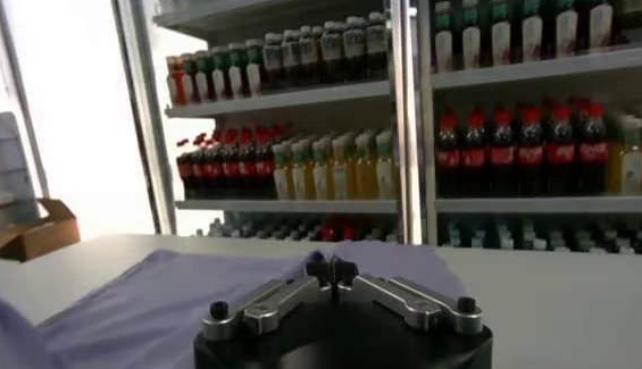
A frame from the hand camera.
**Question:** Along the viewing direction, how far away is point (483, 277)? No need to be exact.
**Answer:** 49 centimeters

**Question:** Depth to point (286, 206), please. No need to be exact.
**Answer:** 129 centimeters

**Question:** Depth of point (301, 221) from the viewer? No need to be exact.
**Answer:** 152 centimeters

